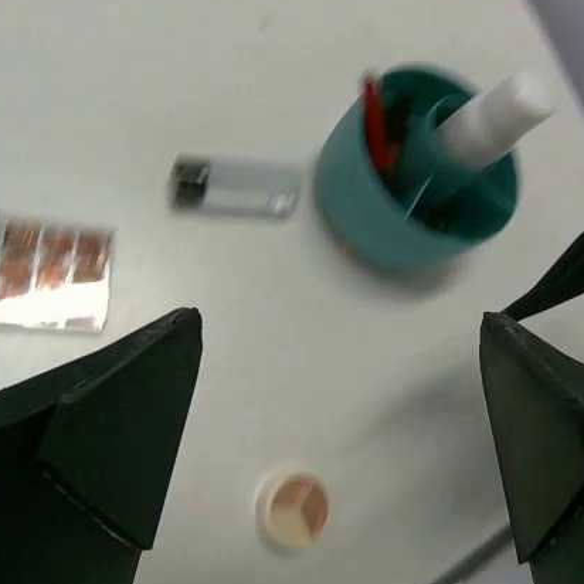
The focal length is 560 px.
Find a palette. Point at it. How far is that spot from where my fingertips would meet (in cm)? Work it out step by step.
Where the fingertips would meet: at (337, 322), depth ≈ 14.9 cm
Palette: at (46, 281), depth ≈ 35.0 cm
Ahead = object depth - fingertip depth = 35.0 - 14.9 = 20.1 cm
Right of the fingertips ≈ -19.2 cm
Down from the fingertips ≈ -0.3 cm
Distance = √(ahead² + right² + down²) = √(20.1² + (-19.2)² + (-0.3)²) = 27.8 cm
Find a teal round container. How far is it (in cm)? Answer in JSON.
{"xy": [442, 207], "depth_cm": 44.9}
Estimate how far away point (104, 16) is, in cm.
42.8
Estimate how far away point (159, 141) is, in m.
0.418
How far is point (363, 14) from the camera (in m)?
0.564
